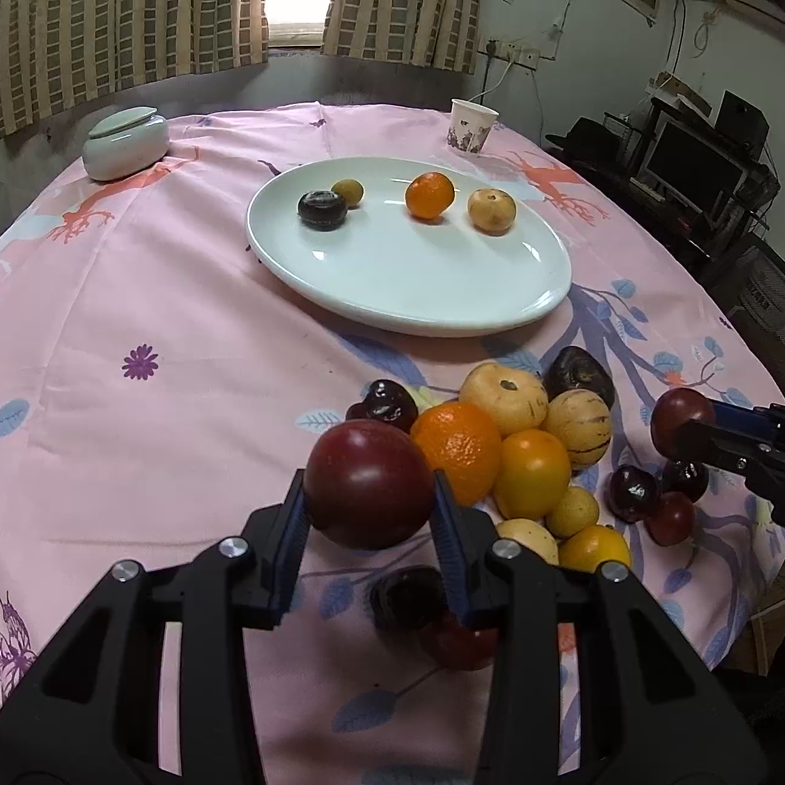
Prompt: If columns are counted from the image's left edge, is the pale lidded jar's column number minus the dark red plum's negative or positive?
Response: negative

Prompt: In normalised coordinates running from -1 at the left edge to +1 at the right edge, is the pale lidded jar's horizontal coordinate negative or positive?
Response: negative

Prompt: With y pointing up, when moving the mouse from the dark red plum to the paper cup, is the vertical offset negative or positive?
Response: positive

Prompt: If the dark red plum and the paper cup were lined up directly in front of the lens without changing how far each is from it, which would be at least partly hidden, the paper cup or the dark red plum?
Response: the paper cup

